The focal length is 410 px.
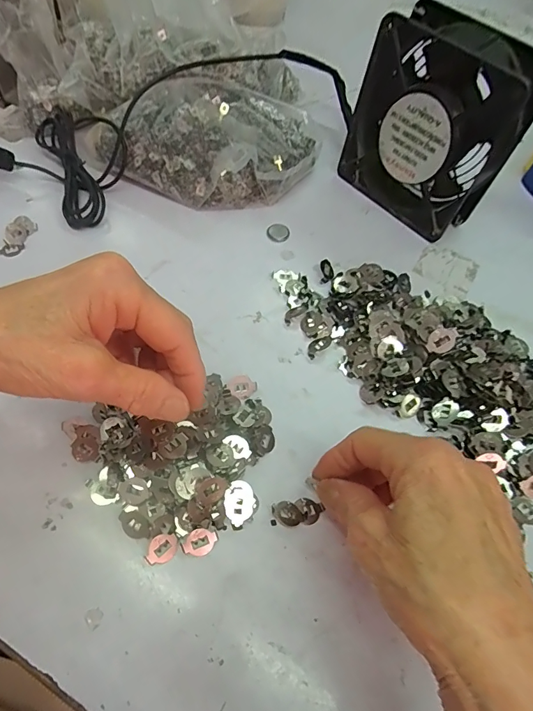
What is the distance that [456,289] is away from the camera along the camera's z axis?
0.37 meters

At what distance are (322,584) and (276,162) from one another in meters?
0.34

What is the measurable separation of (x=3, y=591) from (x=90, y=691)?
7.1 centimetres

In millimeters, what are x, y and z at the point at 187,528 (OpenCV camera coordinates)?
(-47, 104, 224)

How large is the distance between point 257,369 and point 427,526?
0.17 meters

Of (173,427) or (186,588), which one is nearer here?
(186,588)

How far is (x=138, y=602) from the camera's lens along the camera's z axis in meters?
0.20

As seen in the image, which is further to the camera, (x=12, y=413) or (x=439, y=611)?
(x=12, y=413)

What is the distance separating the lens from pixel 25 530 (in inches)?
8.32

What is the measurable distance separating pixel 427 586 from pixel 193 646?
130 millimetres

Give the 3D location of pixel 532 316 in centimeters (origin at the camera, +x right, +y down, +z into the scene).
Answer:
(20.2, -2.3, 36.5)

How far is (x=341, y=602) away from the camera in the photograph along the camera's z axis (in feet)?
0.71

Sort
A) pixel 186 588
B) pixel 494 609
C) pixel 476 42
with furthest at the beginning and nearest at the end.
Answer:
pixel 476 42 > pixel 186 588 > pixel 494 609

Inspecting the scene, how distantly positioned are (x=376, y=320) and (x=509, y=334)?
10.1 centimetres

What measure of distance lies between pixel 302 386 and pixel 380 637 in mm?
159

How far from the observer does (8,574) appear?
19.6cm

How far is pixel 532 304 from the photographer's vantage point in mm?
372

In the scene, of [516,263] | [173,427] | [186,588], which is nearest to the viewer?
[186,588]

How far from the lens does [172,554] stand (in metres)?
0.22

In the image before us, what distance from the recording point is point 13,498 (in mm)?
220

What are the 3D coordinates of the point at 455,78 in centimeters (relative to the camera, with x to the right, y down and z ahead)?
(12.9, -19.1, 35.5)

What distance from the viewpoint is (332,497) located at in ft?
0.71

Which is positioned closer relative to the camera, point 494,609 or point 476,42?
point 494,609
